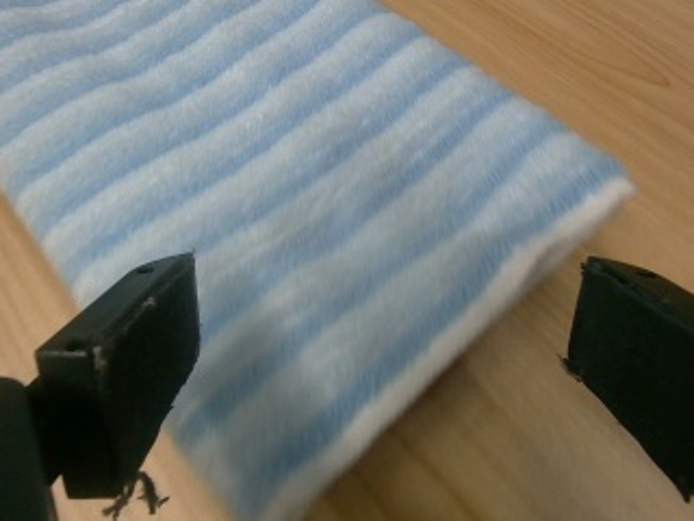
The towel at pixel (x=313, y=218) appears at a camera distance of 14.0 centimeters.
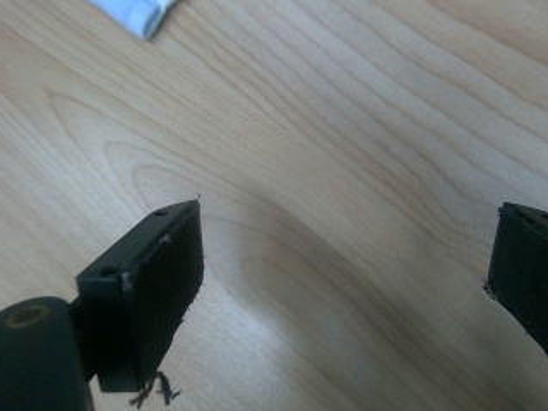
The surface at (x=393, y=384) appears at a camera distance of 11.8 centimeters.
